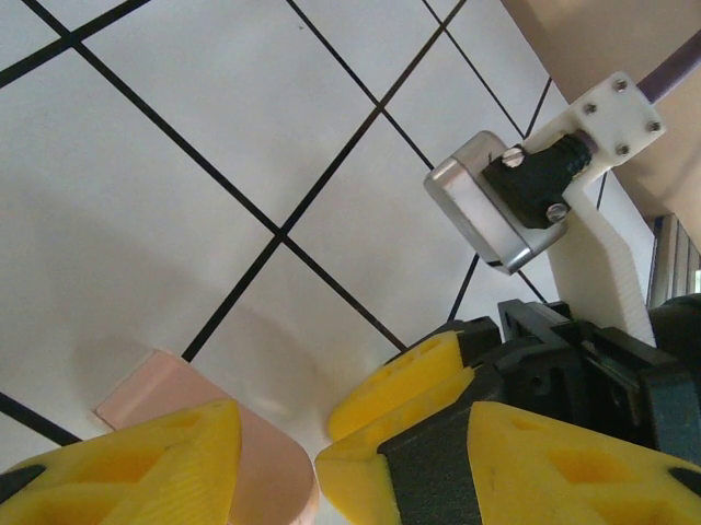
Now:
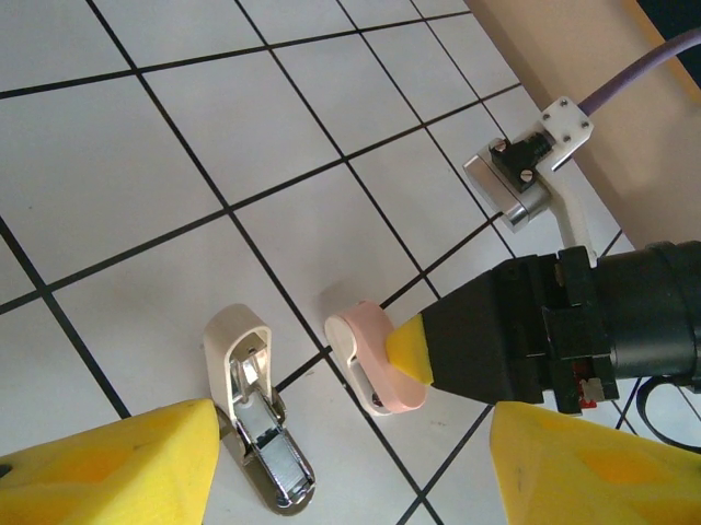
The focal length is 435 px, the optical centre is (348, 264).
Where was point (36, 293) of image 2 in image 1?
out of view
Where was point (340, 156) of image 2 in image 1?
[57, 35]
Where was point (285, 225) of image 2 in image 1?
out of view
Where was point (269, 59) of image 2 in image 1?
out of view
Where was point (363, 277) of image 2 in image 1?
[162, 281]
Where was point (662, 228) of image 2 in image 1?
[594, 64]
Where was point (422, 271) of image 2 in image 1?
[278, 230]
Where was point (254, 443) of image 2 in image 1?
out of view
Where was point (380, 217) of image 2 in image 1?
[179, 149]
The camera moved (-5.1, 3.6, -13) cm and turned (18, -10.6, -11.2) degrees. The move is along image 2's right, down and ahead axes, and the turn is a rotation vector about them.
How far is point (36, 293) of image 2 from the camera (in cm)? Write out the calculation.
In image 1: out of view, so can't triangulate
Depth by eye ≈ 19.2 cm
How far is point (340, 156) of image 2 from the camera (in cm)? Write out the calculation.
In image 1: (57, 35)
Lens distortion: small
Corrected for the turn = (57, 35) rotated by (-18, 10.6, 11.2) degrees = (213, 166)
Disparity in x = 213 − 340 = -127 px
Pixels from centre = 213 − 348 = -135 px
Depth = (focal length × move right − pixels from centre × move ahead) / disparity = (435 × (-5.1) − (-135) × (-13)) / (-127) = (-2218.5 − 1755) / (-127) = -3973.5 / (-127) = 31.3 cm
